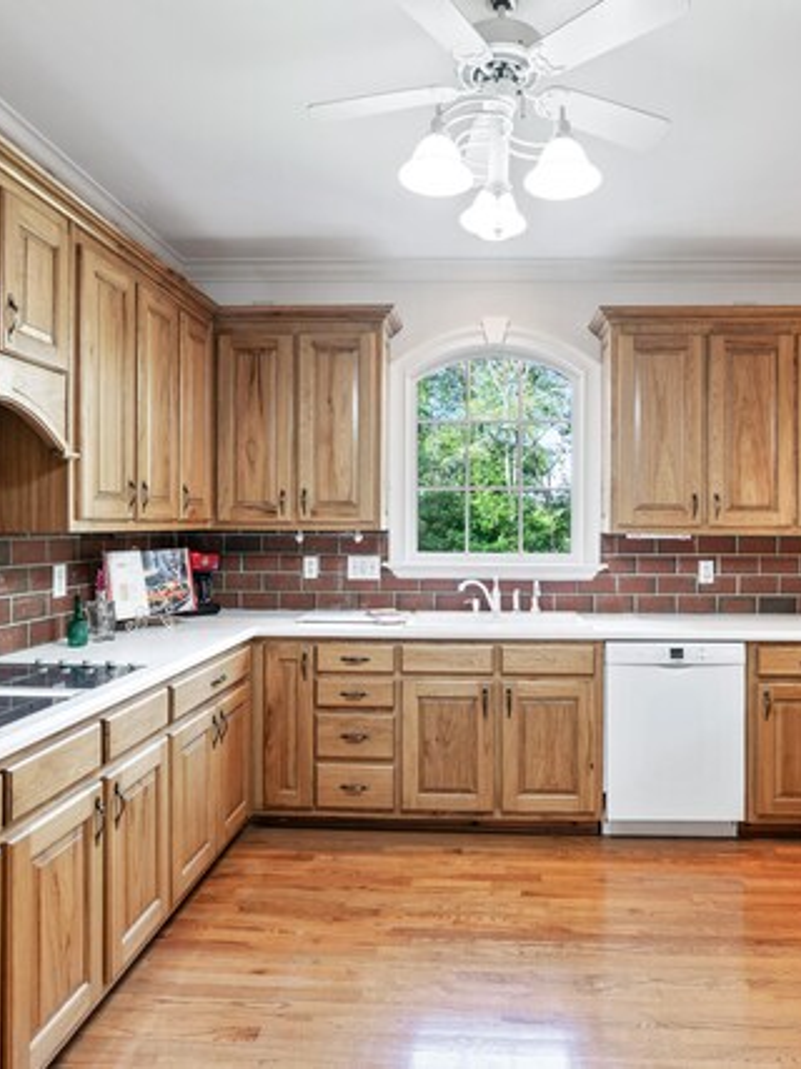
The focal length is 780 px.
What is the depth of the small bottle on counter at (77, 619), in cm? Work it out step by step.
Endpoints: (80, 598), (76, 647)
Actual span ~ 18.0 cm
Span in pixels = sqrt((80 - 76)**2 + (647 - 598)**2) = 49 px
Distance = focal length * actual span / span in pixels = 780 * 18.0 / 49 = 286.5 cm
